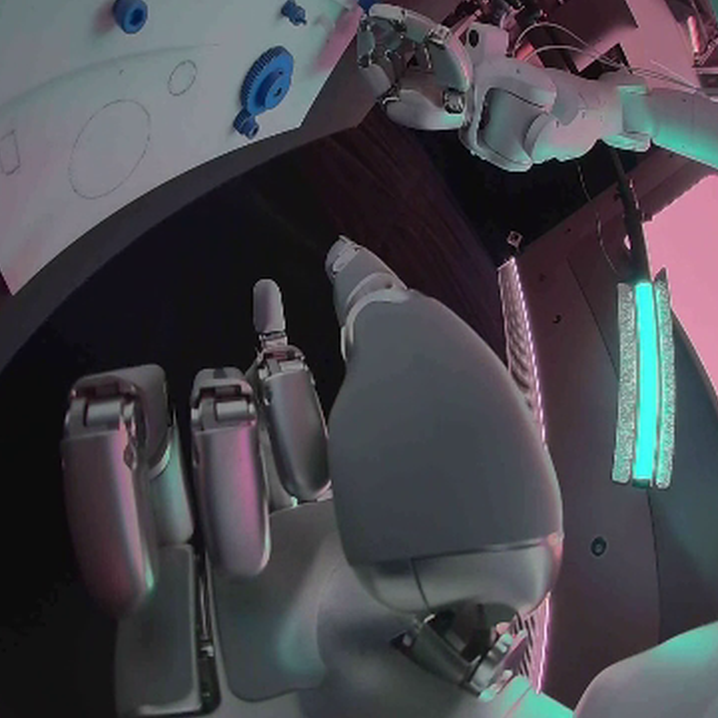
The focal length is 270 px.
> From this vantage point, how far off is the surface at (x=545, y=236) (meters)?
2.29
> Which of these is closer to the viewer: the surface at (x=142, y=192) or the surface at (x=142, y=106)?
surface at (x=142, y=106)
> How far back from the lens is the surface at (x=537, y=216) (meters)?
2.24
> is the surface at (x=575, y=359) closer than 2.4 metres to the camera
Yes.
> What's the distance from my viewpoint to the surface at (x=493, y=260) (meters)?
2.50
